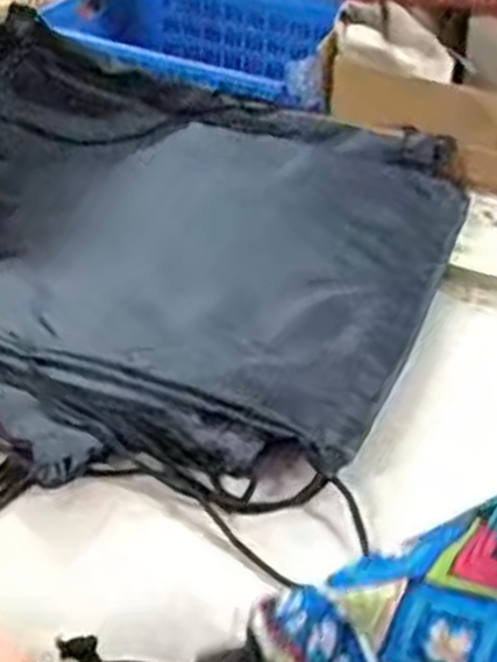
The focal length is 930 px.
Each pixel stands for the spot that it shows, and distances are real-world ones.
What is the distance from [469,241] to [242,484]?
0.266m

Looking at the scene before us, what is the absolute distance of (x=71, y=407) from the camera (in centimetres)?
52.4

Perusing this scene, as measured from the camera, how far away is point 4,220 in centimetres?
68.9

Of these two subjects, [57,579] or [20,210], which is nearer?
[57,579]

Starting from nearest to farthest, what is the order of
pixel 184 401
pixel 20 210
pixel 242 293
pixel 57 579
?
pixel 57 579 < pixel 184 401 < pixel 242 293 < pixel 20 210

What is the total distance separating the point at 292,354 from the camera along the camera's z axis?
559mm

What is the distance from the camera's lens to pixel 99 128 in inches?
29.23

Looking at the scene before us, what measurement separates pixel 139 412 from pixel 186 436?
30 millimetres

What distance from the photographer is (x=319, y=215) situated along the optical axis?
0.658 metres

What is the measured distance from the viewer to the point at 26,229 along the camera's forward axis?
2.198 feet

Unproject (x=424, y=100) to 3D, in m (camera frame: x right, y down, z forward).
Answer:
(0.296, -0.388, 1.549)

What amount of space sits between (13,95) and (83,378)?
303 mm

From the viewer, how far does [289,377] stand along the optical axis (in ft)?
1.780

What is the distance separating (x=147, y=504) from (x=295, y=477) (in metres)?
0.081

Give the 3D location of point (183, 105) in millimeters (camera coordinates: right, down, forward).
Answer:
(-53, -186, 748)

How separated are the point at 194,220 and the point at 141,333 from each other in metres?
0.121

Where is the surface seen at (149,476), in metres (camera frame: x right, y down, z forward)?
(-0.054, 0.079, 0.511)

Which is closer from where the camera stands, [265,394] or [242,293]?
[265,394]

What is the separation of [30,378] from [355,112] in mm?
1209

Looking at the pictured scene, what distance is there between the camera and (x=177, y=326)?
56.9 centimetres

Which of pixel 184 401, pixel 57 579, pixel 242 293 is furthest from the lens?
pixel 242 293

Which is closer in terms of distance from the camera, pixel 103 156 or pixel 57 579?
pixel 57 579

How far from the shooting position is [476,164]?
709 mm
